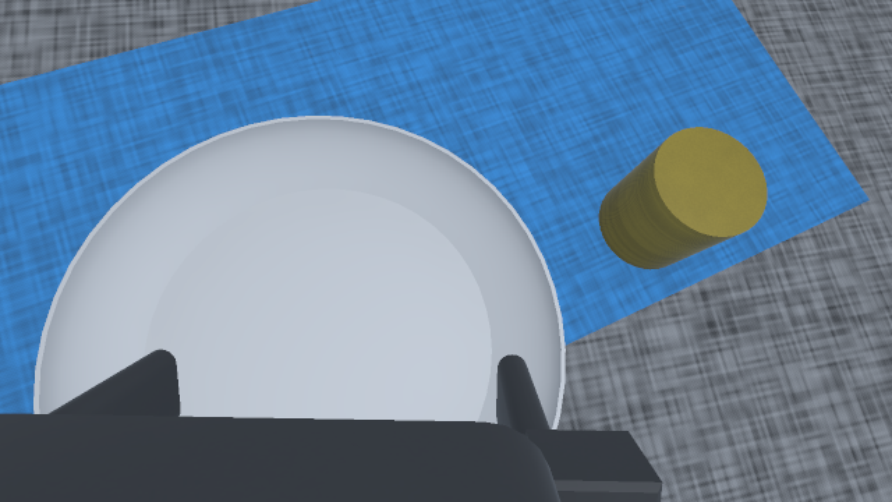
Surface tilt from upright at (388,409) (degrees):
90 degrees
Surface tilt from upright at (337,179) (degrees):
61 degrees
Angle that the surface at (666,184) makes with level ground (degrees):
0 degrees
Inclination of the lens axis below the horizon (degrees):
73 degrees
